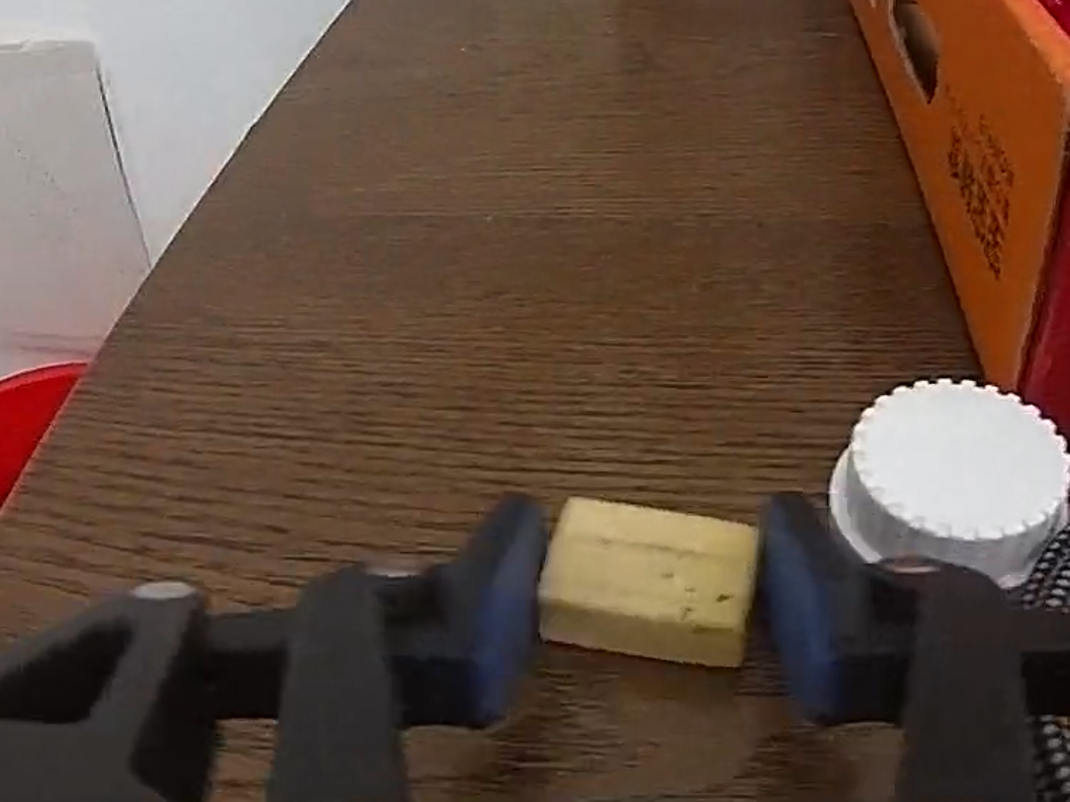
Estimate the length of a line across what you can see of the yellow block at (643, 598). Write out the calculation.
Actual span ≈ 2.1 cm
Endpoints: (635, 654), (658, 509)
Span in pixels = √((658 - 635)² + (654 - 509)²) = 147 px
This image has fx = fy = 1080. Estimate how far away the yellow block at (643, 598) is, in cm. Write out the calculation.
Distance from the camera = focal length · actual span / span in pixels = 1080 · 2.1 / 147 = 15.4 cm
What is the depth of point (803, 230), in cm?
25.6
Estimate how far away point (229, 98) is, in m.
0.788
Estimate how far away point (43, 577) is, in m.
0.164
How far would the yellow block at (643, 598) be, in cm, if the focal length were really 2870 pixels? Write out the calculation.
Distance from the camera = focal length · actual span / span in pixels = 2870 · 2.1 / 147 = 41.0 cm
